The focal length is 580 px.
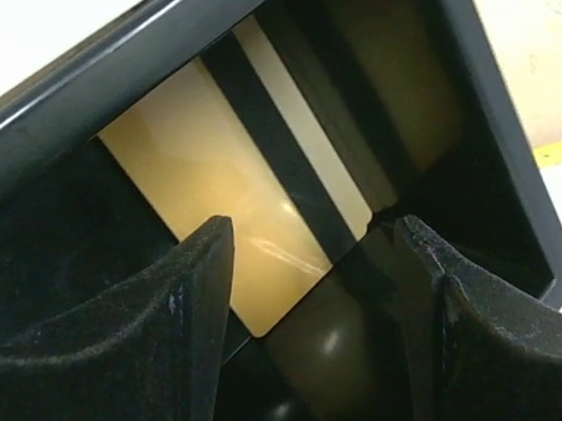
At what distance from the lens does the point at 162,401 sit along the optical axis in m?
0.09

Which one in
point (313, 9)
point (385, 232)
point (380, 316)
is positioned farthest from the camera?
point (385, 232)

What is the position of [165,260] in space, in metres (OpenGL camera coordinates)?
(-0.022, -0.009, -0.111)

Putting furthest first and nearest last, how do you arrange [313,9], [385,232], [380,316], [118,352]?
[385,232] → [380,316] → [313,9] → [118,352]

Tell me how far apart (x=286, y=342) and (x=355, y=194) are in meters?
0.05

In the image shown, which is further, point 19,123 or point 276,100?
point 276,100

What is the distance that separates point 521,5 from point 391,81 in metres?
0.13

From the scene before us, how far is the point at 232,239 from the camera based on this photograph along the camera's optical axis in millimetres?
147

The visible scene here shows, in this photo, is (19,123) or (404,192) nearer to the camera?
(19,123)

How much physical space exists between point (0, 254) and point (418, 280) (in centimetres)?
10.3

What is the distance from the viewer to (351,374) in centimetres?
16.7

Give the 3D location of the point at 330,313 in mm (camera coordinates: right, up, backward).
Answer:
(16, -33, -187)

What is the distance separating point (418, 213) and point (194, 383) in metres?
0.10

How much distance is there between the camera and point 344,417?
0.16m

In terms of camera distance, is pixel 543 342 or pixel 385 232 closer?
pixel 543 342

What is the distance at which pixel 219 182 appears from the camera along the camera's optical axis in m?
0.17

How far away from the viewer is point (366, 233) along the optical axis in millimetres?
203

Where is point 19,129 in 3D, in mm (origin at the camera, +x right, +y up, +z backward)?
(-34, 10, -75)

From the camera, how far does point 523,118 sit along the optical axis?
0.25m

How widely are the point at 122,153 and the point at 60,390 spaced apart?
0.363 ft

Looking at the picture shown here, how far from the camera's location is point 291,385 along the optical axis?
0.18 metres

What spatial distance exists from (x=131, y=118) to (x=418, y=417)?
10.3 centimetres

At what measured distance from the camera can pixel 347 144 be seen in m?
0.18
